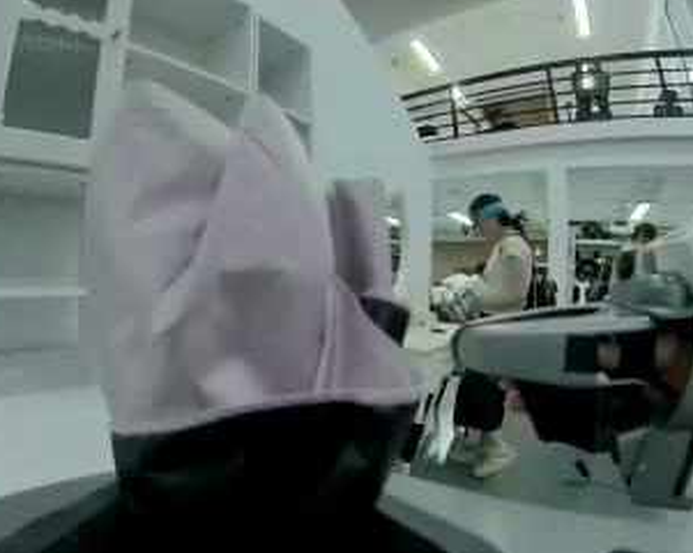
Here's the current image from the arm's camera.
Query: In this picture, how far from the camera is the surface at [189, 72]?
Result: 28.7 in
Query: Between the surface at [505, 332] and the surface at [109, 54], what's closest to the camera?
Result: The surface at [505, 332]
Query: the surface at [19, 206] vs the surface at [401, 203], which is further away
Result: The surface at [401, 203]
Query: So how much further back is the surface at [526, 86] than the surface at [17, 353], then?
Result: 134.0 in
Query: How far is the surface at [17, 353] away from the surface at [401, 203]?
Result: 78.9 in
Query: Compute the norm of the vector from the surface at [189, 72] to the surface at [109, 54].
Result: 8.6 in
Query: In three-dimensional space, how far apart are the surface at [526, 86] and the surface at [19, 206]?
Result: 194.7 in
